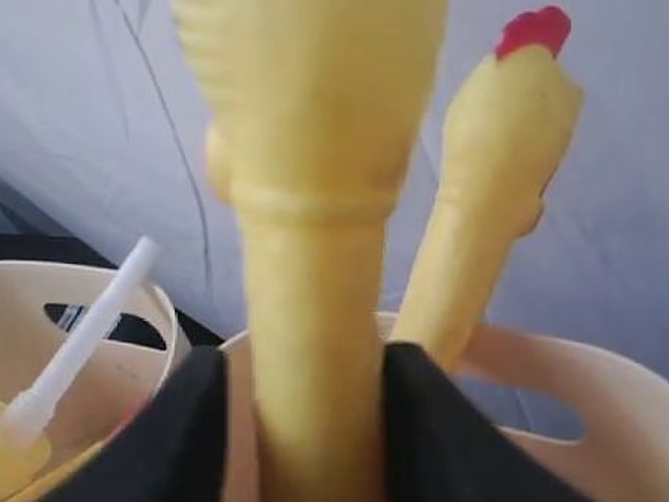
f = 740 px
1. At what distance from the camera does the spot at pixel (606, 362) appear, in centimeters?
about 22.5 centimeters
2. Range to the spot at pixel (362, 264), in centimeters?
about 9.4 centimeters
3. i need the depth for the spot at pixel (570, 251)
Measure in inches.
about 15.9 inches
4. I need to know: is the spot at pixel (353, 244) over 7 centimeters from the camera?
yes
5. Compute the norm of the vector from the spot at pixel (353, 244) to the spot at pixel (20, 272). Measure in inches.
about 12.3 inches
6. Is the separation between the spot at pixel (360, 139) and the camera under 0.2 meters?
yes
